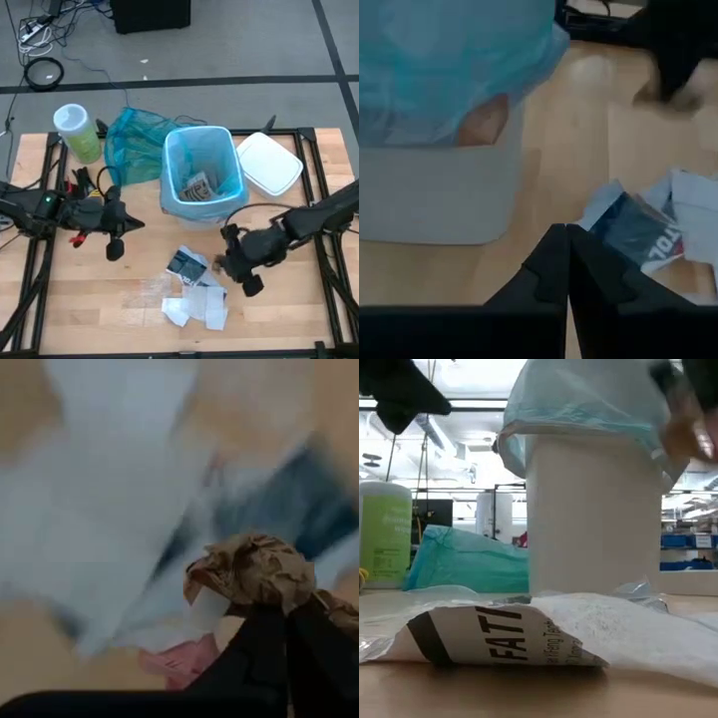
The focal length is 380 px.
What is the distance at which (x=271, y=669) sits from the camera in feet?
0.211

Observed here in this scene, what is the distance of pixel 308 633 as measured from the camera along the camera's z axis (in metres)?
0.078

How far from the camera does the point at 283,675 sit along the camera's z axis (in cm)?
6.3

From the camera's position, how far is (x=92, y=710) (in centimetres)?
3.7

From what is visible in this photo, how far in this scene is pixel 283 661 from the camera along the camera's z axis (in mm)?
68

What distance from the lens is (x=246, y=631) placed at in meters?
0.081

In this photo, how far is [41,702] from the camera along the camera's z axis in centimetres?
3.8

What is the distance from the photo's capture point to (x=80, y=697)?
0.038 m
